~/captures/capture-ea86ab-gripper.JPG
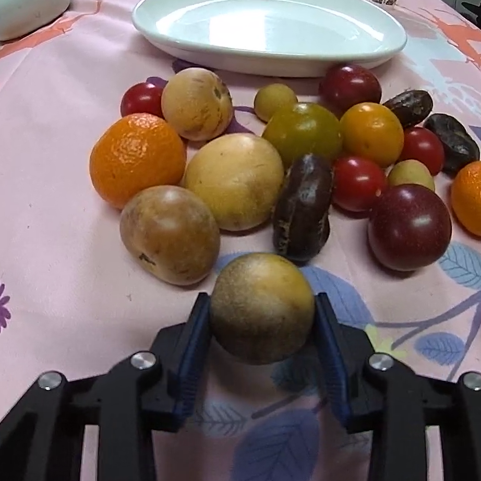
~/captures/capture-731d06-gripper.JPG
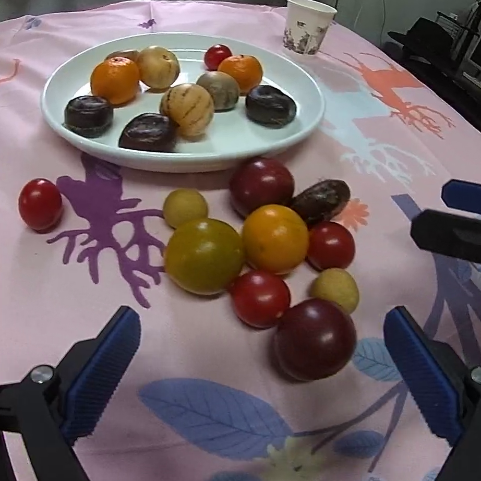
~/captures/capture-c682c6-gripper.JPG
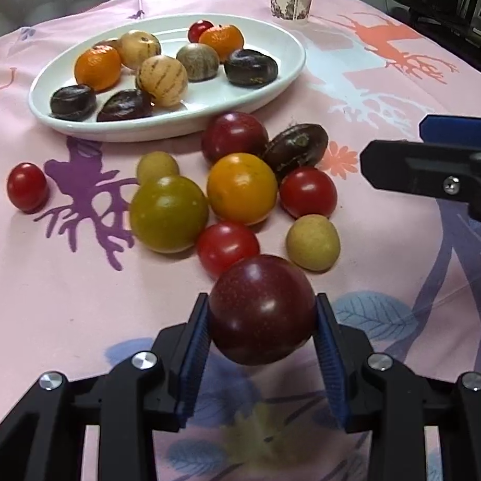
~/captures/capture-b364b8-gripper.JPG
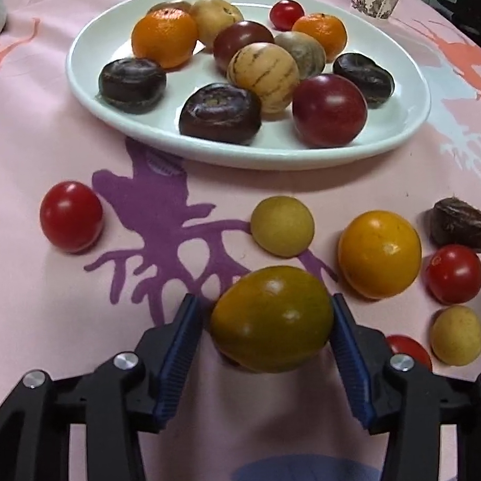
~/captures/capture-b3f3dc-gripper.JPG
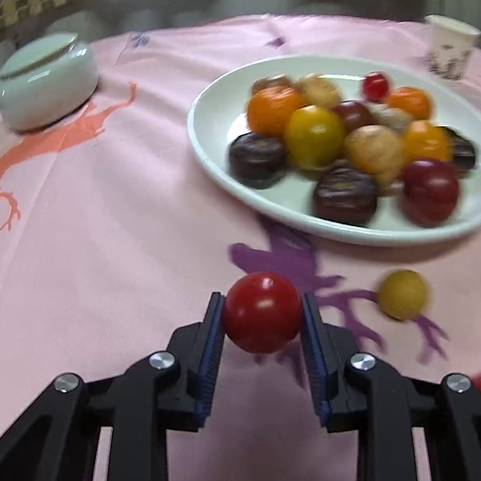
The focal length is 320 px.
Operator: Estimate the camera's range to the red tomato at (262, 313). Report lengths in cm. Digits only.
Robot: 10.1
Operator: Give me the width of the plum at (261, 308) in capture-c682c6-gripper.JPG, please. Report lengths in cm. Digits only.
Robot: 3.5
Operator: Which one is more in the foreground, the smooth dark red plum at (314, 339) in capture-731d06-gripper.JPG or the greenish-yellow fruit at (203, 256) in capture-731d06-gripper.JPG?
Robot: smooth dark red plum
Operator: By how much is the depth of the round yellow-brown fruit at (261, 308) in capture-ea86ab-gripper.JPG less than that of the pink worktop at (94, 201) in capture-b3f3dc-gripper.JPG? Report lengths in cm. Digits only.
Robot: 10.8
